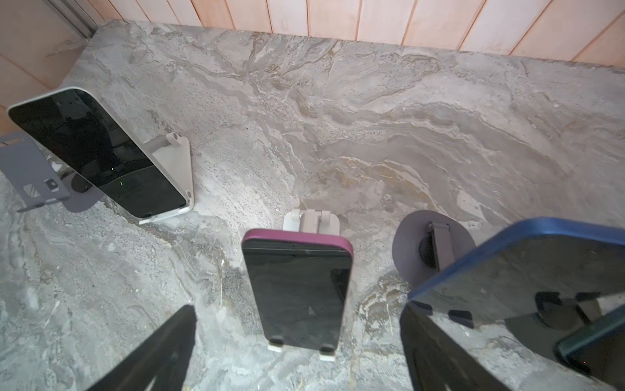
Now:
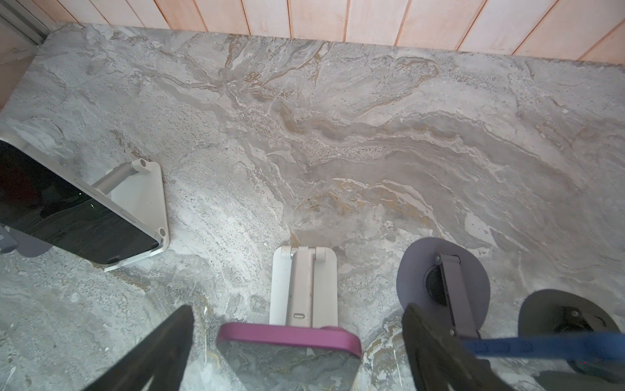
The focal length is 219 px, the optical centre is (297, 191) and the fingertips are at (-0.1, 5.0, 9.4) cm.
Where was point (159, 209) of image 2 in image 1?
[186, 176]
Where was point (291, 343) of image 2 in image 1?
[300, 242]
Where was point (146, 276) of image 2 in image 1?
[173, 232]
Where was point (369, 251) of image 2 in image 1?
[369, 219]
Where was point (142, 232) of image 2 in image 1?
[175, 188]
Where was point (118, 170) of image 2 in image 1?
[153, 141]
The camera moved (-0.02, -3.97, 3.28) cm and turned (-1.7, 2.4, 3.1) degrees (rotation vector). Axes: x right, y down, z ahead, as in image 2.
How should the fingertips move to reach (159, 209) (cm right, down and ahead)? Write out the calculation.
Same point in image 1: (186, 176)
Lens distortion: small, but non-square pixels can throw off triangulation
Depth by eye ≈ 26.1 cm
Right of the camera ≈ -16.4 cm
Down from the camera ≈ 2.0 cm
From the fingertips = (right, down, depth) - fingertips = (-16.4, 2.0, 26.1) - (-0.1, 5.0, 9.4) = (-16.3, -3.0, 16.7) cm
Between the fingers? no
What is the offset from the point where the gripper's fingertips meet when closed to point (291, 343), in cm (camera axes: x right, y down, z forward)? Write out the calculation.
Same point in image 1: (300, 242)
Lens distortion: small
Corrected for the turn = (300, 242) rotated by (1.7, -2.4, -3.1) degrees = (293, 235)
Shift in y = 235 - 343 = -108 px
Pixels from centre = 235 - 191 = 44 px
Depth = (focal length · move down - pixels from centre · move ahead) / shift = (219 · (-3.97) - 44 · 3.28) / (-108) = (-869.43 - 144.32) / (-108) = -1013.75 / (-108) = 9.4 cm
Right of the camera ≈ -0.2 cm
Down from the camera ≈ 6.1 cm
From the fingertips = (right, down, depth) - fingertips = (-0.2, 6.1, 9.4) - (-0.1, 5.0, 9.4) = (-0.1, 1.1, 0.0) cm
Between the fingers? yes
